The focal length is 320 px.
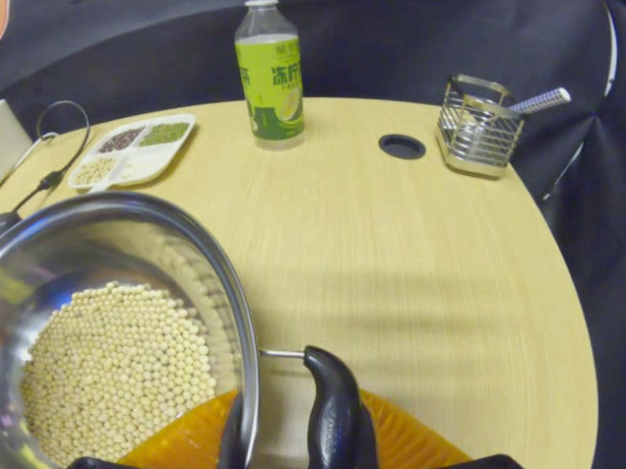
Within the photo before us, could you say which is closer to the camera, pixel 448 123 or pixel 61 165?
pixel 448 123

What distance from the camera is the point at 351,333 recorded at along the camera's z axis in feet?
0.68

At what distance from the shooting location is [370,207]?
0.29 m

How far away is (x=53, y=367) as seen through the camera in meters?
0.16

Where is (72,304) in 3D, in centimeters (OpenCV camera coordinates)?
(-19.6, 5.8, 19.8)

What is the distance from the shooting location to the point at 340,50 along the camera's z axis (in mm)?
486

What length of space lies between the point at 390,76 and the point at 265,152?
35.3 centimetres

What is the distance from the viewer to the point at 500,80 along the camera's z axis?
491 millimetres

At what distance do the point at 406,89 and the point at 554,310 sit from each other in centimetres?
51.7

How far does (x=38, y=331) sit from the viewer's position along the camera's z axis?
0.584 ft

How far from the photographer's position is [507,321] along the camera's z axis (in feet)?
0.68

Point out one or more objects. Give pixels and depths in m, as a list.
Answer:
- table (405, 265): 0.247 m
- pot (90, 246): 0.198 m

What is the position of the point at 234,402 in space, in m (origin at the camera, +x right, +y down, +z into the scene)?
(-0.032, 0.080, 0.112)

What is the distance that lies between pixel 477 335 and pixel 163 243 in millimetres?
232

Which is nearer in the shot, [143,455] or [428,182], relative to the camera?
[143,455]

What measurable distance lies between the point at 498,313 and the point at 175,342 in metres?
0.24

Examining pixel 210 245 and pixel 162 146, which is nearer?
pixel 210 245

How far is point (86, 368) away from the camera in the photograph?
6.50 inches
